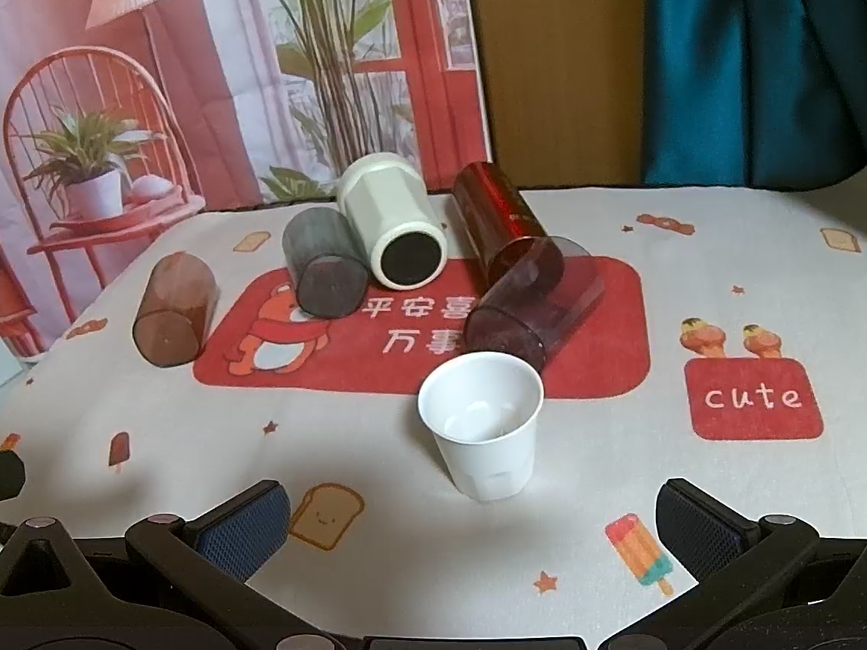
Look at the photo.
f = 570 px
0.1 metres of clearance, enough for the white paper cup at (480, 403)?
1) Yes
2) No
1
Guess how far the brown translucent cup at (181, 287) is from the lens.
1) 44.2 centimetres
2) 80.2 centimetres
1
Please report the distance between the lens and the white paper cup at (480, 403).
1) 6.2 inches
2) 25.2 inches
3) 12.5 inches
3
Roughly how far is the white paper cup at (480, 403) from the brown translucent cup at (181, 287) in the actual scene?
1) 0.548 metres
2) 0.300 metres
2
